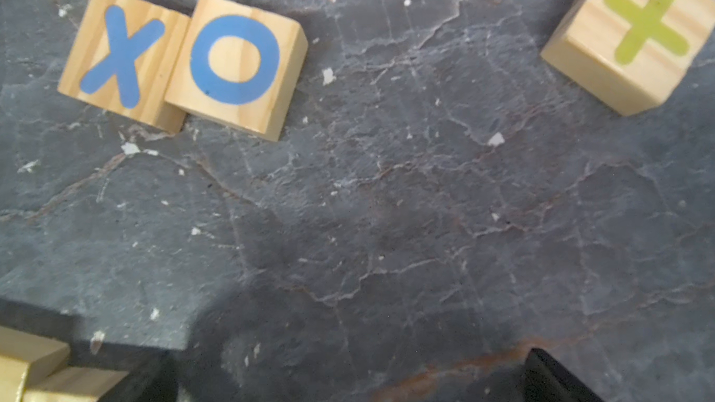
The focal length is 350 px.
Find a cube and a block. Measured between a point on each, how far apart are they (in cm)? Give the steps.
Cube: pixel (244, 47), depth ≈ 9.5 cm
Block: pixel (636, 28), depth ≈ 9.0 cm
Difference across the image ≈ 10.2 cm
Depth difference = 9.5 - 9.0 = 0.5 cm
Total distance = sqrt(difference across the image^2 + depth difference^2) = sqrt(10.2^2 + 0.5^2) = 10.2 cm
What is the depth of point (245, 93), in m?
0.09
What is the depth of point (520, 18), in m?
0.11
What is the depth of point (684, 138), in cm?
10.1
